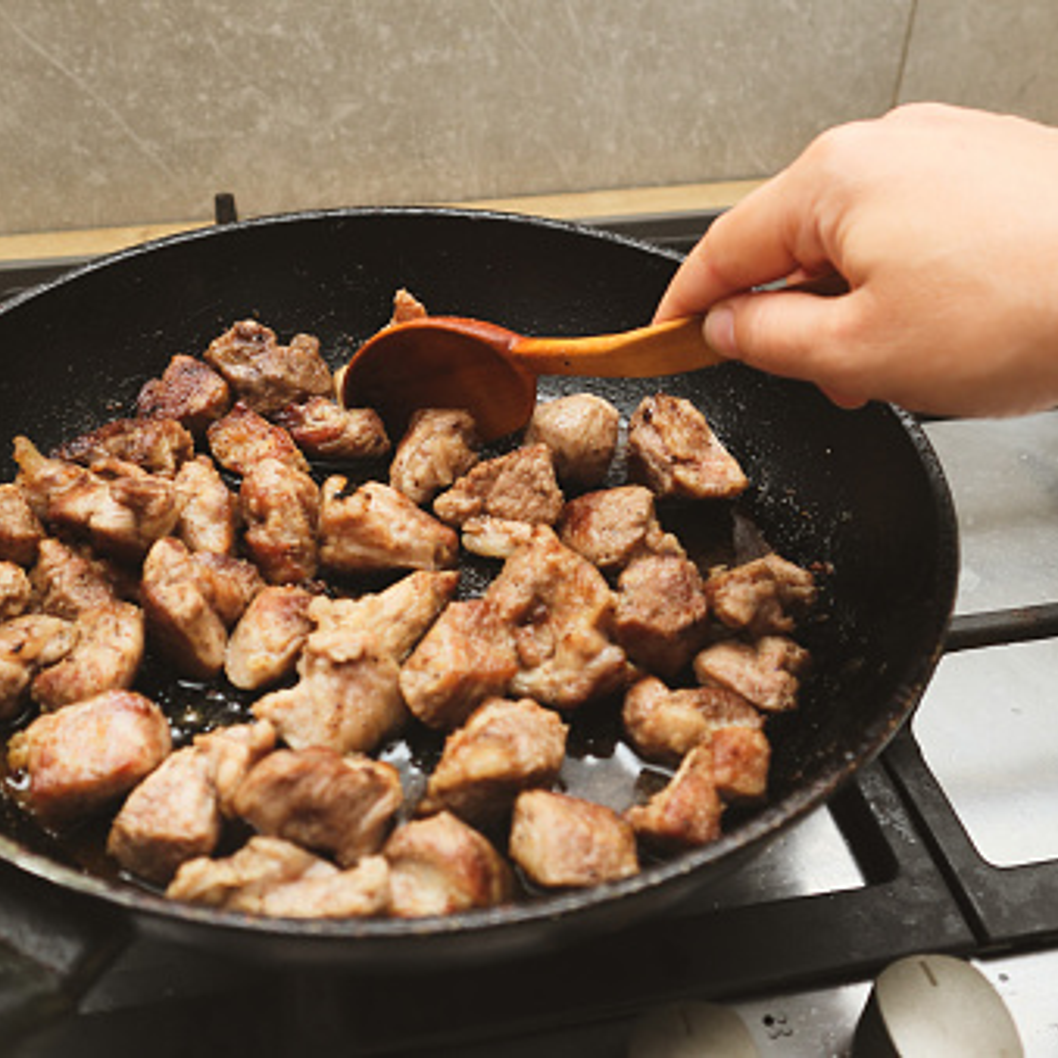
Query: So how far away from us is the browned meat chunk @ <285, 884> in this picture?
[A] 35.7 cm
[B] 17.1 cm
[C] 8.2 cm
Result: A
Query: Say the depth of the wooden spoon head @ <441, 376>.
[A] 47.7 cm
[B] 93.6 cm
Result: A
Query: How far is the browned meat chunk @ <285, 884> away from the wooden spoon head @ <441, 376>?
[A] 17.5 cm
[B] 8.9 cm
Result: A
